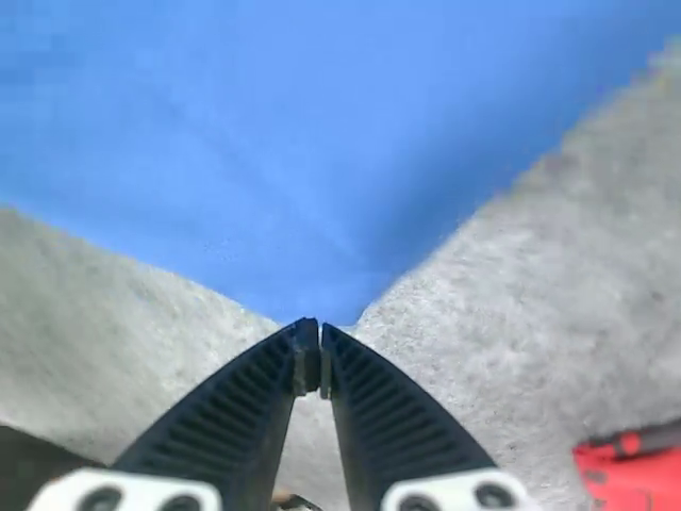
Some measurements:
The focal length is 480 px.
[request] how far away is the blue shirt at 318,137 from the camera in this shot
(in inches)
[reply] roughly 6.1 in
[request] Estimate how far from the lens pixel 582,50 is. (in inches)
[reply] roughly 5.3 in
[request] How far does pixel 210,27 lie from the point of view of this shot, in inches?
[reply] roughly 5.5 in
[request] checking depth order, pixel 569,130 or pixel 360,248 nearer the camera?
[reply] pixel 569,130
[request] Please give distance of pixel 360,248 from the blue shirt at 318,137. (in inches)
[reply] roughly 1.8 in
